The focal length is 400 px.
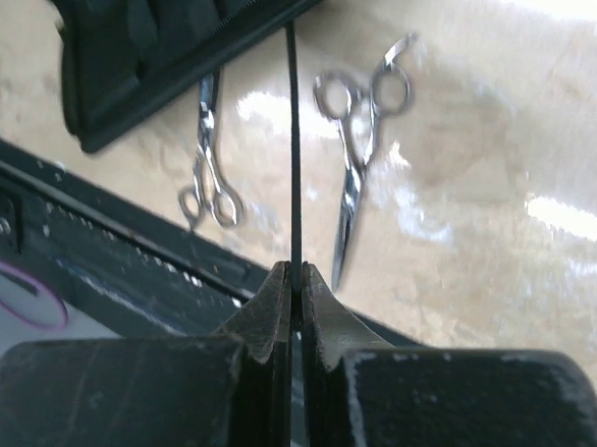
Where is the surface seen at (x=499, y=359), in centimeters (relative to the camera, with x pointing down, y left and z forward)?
(1.1, -1.7, 3.3)

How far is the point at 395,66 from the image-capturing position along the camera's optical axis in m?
0.216

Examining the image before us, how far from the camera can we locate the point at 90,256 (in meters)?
0.380

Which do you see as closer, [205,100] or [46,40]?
[205,100]

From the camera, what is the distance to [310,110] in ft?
0.801

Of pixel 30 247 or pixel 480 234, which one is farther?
pixel 30 247

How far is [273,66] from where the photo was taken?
24.4cm

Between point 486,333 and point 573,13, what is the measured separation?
7.02 inches

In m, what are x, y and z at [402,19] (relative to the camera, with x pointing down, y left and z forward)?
(-0.106, -0.054, 0.207)

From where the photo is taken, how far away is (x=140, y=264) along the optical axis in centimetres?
35.6

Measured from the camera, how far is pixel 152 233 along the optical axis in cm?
34.0

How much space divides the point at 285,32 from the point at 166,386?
9.36 inches

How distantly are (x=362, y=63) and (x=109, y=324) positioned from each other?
0.344 meters

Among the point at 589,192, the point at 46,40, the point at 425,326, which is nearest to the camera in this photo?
the point at 589,192

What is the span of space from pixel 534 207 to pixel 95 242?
354 mm

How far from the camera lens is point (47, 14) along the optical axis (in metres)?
0.303

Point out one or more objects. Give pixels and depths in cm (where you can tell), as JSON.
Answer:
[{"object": "comb", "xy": [293, 147]}, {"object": "table", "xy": [497, 177], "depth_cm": 21.5}]

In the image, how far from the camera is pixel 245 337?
80 mm
